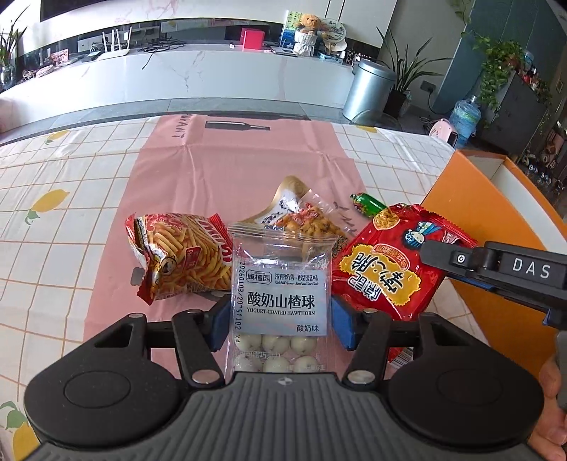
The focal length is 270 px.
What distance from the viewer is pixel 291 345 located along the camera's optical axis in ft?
0.413

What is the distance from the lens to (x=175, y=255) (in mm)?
164

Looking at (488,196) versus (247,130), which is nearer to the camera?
(488,196)

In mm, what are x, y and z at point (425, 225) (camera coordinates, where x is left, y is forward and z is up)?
(-107, 181, 9)

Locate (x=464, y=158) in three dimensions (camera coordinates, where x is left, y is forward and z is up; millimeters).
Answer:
(-181, 213, 79)

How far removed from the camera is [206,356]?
7.0 cm

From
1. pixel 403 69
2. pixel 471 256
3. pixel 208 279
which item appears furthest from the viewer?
pixel 403 69

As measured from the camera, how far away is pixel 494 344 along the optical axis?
203 millimetres

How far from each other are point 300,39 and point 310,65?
7.92 inches

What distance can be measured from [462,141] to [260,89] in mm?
1811

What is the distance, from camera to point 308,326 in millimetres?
128

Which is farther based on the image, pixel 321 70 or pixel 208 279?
pixel 321 70

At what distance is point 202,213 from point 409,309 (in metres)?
0.200

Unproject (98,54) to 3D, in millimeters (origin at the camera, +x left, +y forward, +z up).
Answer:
(1108, 986, 1089)

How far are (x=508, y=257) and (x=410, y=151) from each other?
0.416 metres

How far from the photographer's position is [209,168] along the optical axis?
0.293 meters

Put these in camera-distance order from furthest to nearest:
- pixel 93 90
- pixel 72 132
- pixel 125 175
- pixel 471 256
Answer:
pixel 93 90 > pixel 72 132 > pixel 125 175 > pixel 471 256

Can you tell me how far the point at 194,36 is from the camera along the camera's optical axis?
1242 mm

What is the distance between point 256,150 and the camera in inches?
13.08

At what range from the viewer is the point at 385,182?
0.348m

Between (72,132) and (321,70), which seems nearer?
(72,132)

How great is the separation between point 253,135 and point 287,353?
1.031ft

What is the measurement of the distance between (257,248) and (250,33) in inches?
64.86
